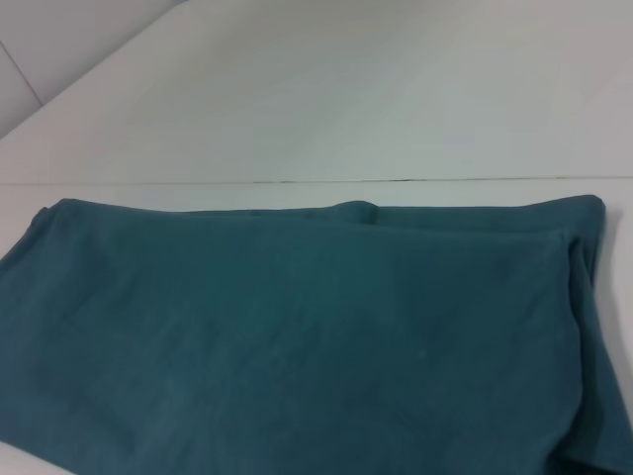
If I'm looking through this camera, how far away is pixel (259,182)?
Its depth is about 55.4 cm.
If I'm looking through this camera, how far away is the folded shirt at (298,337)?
Its depth is about 37.4 cm.
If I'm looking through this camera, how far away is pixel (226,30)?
Its depth is about 97.3 cm.
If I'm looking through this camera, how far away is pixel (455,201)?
Its depth is about 43.4 cm.
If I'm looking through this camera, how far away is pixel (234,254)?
Its depth is about 47.3 cm.
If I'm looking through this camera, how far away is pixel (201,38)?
Its depth is about 98.9 cm.
